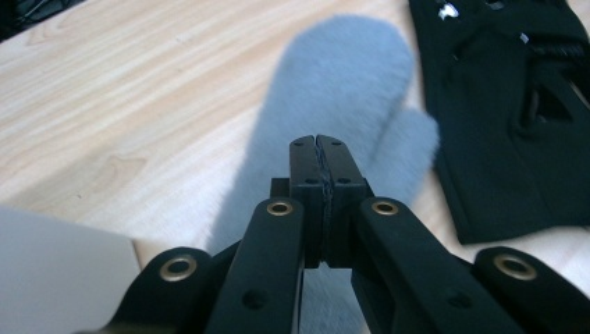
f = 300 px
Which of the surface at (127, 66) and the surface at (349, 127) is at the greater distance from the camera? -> The surface at (127, 66).
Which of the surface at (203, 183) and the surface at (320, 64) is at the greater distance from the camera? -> The surface at (203, 183).
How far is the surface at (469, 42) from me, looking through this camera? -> Somewhere near 7 inches.
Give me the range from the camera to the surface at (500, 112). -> It's about 6 inches away.
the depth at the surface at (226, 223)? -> Estimated at 7 inches.
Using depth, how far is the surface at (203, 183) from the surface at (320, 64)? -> Just about 4 inches.
